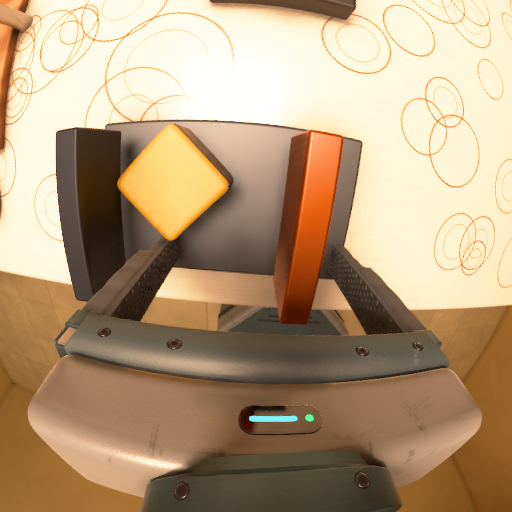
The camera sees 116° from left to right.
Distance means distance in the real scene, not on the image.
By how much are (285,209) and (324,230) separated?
0.043 meters

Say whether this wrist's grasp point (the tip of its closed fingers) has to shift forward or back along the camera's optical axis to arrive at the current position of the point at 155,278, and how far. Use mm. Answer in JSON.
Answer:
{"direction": "back", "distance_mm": 58}

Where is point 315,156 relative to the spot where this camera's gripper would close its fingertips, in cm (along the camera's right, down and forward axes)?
(2.8, -4.3, -9.8)

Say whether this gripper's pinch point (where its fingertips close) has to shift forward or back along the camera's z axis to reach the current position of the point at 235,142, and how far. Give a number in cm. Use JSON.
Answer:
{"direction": "back", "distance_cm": 2.7}

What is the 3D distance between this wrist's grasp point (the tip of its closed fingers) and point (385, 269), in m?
0.155

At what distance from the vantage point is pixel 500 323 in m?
1.376

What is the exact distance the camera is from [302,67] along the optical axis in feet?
0.581

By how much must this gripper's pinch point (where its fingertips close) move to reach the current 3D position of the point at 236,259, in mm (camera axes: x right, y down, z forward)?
(-17, 7, 12)

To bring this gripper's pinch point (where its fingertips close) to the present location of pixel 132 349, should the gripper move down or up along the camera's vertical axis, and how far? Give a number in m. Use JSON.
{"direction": "down", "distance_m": 0.031}

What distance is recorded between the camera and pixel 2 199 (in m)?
0.207

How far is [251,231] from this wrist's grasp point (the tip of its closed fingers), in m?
0.017

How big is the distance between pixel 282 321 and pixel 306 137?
0.339 feet

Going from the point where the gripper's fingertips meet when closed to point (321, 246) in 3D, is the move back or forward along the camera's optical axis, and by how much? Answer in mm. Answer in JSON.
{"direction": "back", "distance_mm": 80}

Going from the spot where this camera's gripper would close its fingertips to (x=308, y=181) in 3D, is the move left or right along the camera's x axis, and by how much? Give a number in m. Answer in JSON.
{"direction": "right", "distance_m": 0.025}

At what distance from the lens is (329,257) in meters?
0.221

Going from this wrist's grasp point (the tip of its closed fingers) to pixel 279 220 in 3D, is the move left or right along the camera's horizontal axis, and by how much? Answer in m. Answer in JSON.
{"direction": "right", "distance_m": 0.020}

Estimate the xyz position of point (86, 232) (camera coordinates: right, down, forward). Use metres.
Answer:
(-0.101, -0.014, 0.126)

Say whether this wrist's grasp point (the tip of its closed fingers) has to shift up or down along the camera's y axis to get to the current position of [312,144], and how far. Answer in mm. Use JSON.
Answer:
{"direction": "up", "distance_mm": 48}

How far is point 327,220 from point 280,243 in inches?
2.10

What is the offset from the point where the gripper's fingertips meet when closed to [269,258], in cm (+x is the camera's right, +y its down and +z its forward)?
(1.2, 0.6, 1.2)
